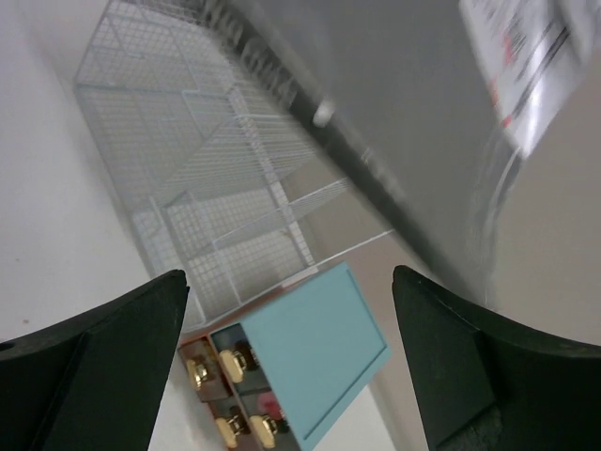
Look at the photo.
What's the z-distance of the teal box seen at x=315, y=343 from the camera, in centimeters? 47.1
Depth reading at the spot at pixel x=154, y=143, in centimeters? 60.3
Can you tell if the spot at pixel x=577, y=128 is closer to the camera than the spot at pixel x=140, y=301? No
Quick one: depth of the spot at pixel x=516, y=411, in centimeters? 6.4
